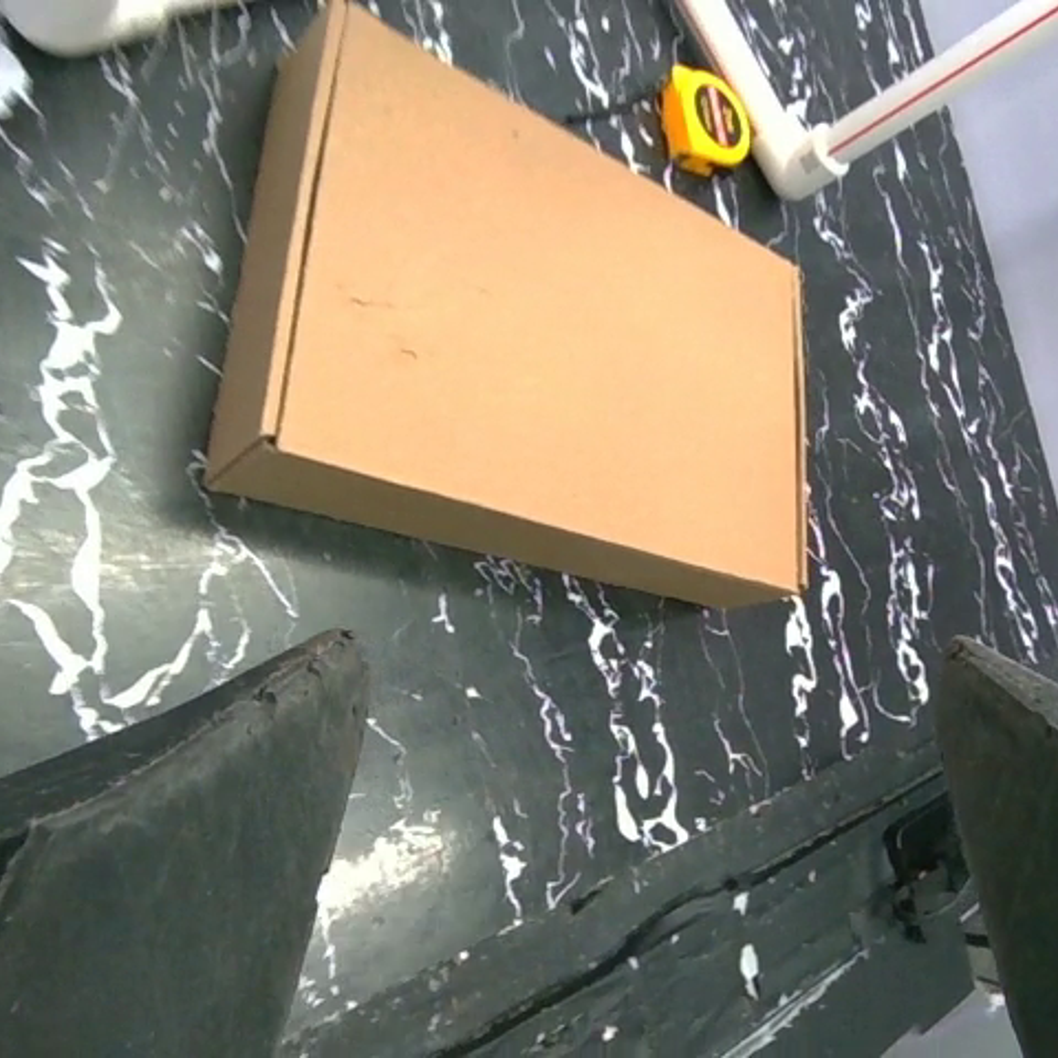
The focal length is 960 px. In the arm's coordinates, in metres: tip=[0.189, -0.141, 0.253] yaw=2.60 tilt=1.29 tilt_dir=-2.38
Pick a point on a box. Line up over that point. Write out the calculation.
Box: at (512, 386)
Spot straight below the gripper: (173, 749)
Gap right in the picture ≈ 0.083 m
Gap up in the picture ≈ 0.139 m
Picture right, in the arm's axes = (cos(yaw), sin(yaw)) = (cos(2.60), sin(2.60)) = (-0.857, 0.516)
Picture up, in the arm's axes = (-sin(yaw), cos(yaw)) = (-0.516, -0.857)
Move = gap right × picture right + gap up × picture up = 0.083 × (-0.857, 0.516) + 0.139 × (-0.516, -0.857) = (-0.143, -0.076) m
Goal = tip + move = (0.189, -0.141) + (-0.143, -0.076) = (0.046, -0.217) m
Length of the move = √((-0.143)² + (-0.076)²) = 0.162 m
Lined up before moving (within 0.02 m)? 0.162 ≥ 0.02, so no
